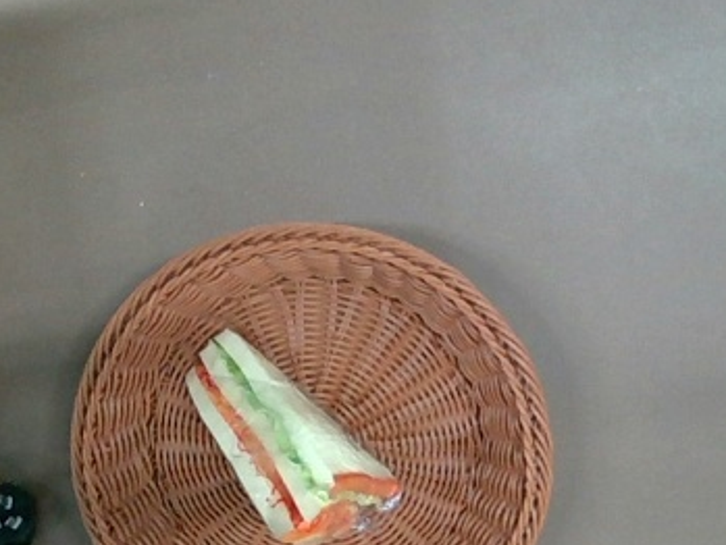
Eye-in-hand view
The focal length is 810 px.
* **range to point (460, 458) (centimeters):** 51.6
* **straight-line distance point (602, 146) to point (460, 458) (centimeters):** 21.3
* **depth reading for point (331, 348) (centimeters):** 51.1
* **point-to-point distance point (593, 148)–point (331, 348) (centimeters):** 20.3
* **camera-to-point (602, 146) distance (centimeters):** 51.4
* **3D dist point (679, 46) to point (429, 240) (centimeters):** 18.5
